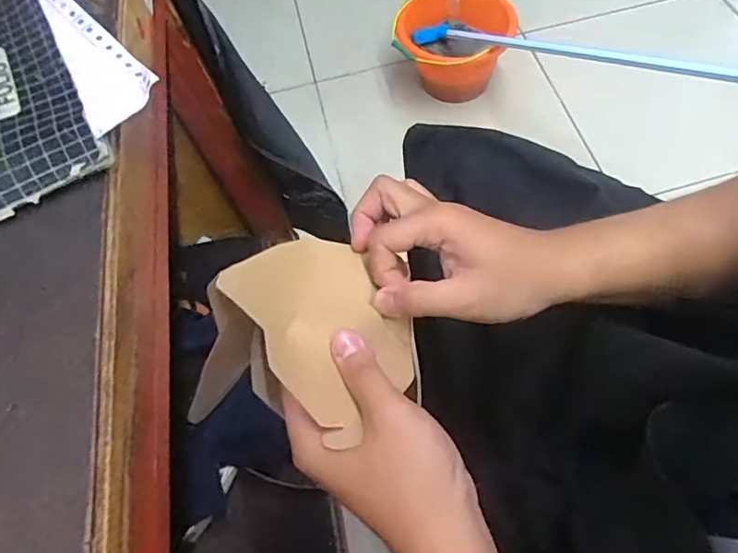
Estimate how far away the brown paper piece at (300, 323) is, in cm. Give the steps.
Edge pixels: (200, 373), (417, 373)
True size ≈ 13.1 cm
Size in the image = 417 - 200 = 217 px
Focal length ≈ 530 px
Distance from the camera = focal length * true size / size in the image = 530 * 13.1 / 217 = 32.0 cm
